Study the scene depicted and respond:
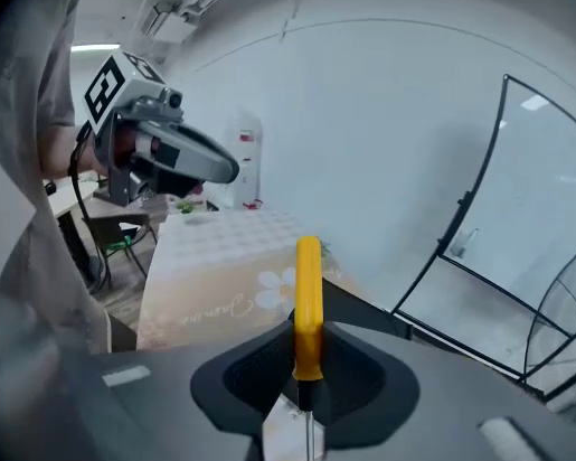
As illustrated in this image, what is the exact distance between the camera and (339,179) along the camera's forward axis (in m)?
1.084

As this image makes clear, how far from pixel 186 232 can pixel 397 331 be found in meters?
0.715

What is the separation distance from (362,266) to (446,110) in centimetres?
110.8

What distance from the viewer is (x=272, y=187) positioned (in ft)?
5.092

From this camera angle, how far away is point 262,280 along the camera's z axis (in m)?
0.458

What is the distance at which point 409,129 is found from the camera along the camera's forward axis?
696 mm

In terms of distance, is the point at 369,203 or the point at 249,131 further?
the point at 249,131

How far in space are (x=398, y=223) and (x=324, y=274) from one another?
0.693 m

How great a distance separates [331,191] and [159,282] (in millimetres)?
1082

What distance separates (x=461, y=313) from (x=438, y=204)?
72.6cm

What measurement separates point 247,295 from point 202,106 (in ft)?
7.495

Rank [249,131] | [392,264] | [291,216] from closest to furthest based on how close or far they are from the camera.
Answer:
[291,216]
[392,264]
[249,131]

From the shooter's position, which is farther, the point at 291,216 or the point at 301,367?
the point at 291,216

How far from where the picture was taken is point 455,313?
2.206 ft

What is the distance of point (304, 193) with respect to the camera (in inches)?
51.68

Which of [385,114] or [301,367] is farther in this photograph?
[385,114]

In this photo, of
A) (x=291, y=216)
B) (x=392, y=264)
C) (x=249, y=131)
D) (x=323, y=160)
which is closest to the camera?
(x=291, y=216)

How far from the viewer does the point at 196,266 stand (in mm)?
461

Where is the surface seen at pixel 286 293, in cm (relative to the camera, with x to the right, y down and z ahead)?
(-0.6, 16.6, 42.5)

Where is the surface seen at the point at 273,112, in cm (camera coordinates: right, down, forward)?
(-14.9, -100.8, 129.8)

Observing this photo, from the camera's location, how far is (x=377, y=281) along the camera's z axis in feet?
3.472

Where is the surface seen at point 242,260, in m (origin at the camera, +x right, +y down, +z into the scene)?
(-0.144, 0.091, 0.517)

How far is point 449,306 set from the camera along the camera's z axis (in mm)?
703
